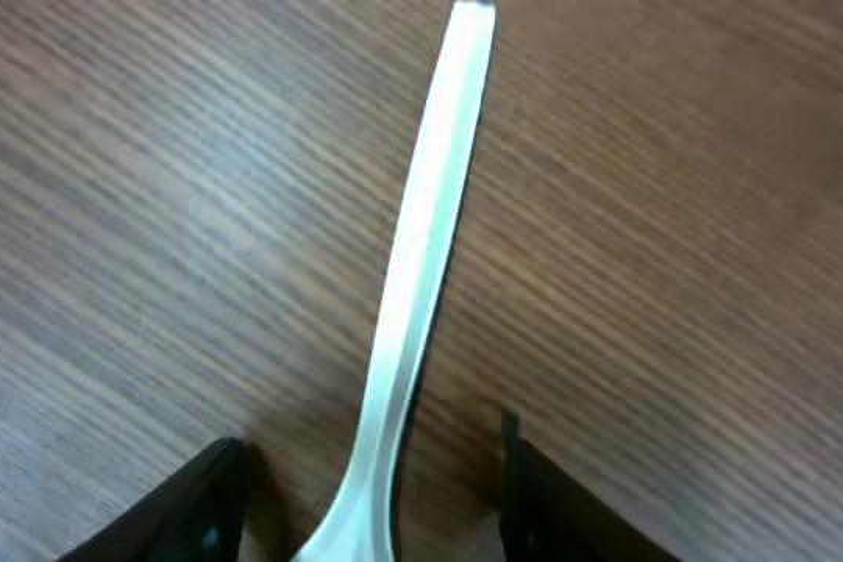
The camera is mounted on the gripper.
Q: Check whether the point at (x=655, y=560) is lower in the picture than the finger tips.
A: Yes.
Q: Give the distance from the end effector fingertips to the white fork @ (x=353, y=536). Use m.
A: I'd put it at 0.016 meters.
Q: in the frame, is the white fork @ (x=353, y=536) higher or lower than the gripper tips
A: In the frame, the white fork @ (x=353, y=536) appears lower than the gripper tips.
